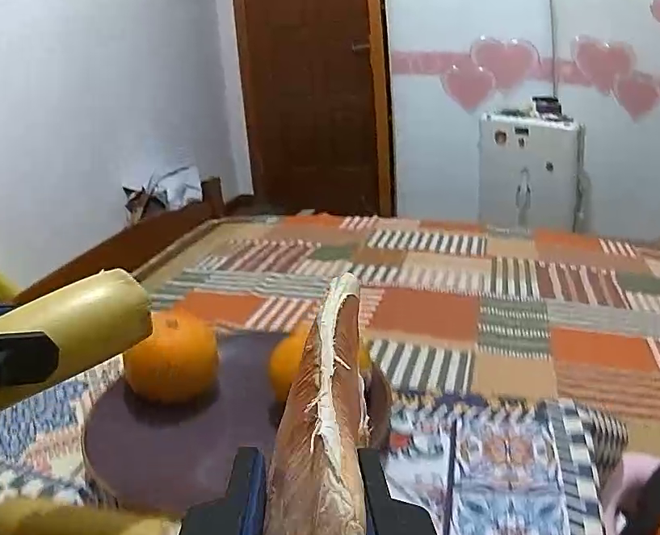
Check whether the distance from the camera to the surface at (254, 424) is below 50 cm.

Yes.

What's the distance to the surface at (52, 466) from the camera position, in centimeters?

27.5 cm.

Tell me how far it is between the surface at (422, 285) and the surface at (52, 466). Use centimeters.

78.5 cm.

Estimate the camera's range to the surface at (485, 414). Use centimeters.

31.0 cm.

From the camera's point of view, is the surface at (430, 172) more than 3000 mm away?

No.

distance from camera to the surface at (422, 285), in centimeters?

96.4 cm.

